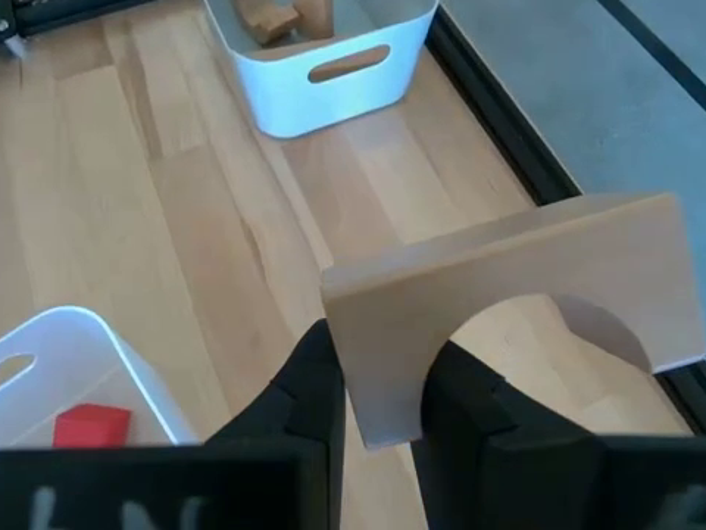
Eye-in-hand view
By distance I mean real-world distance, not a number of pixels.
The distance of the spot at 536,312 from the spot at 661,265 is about 23.5 cm.
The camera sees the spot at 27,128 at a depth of 35.2 cm.
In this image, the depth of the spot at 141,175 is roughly 33.9 cm.
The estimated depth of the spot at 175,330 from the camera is 29.5 cm.
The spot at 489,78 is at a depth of 36.2 cm.
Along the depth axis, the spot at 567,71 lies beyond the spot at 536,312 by 119.2 cm.
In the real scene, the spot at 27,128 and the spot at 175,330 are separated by 20.9 cm, point to point.
